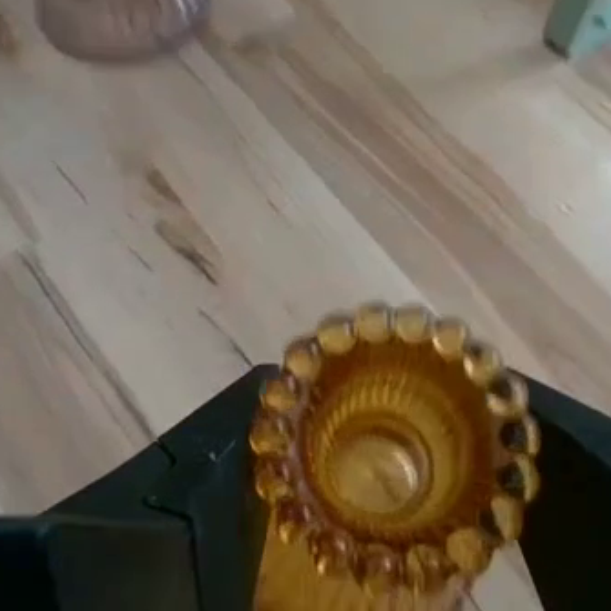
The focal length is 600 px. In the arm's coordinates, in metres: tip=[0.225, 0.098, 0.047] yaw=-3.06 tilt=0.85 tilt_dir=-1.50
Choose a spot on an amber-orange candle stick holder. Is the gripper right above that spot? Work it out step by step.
Amber-orange candle stick holder: pixel (383, 453)
Going straight down, the gripper lands at: (392, 390)
Error right in the picture ≈ -0.003 m
Error up in the picture ≈ -0.016 m
Picture right, in the arm's axes = (cos(yaw), sin(yaw)) = (cos(-3.06), sin(-3.06)) = (-0.997, -0.082)
Picture up, in the arm's axes = (-sin(yaw), cos(yaw)) = (0.082, -0.997)
Move = error right × picture right + error up × picture up = -0.003 × (-0.997, -0.082) + (-0.016) × (0.082, -0.997) = (0.002, 0.016) m
New position = tip + move = (0.225, 0.098) + (0.002, 0.016) = (0.227, 0.114) m
Length of the move = √(0.002² + 0.016²) = 0.016 m
Lined up (within 0.02 m)? 0.016 < 0.02, so yes
